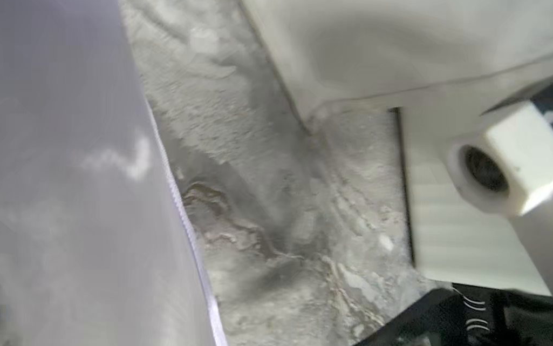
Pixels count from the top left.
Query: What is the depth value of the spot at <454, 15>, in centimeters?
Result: Roughly 19.8 centimeters.
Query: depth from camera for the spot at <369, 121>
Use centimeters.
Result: Roughly 31.7 centimeters.
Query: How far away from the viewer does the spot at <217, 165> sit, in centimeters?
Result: Roughly 18.1 centimeters.
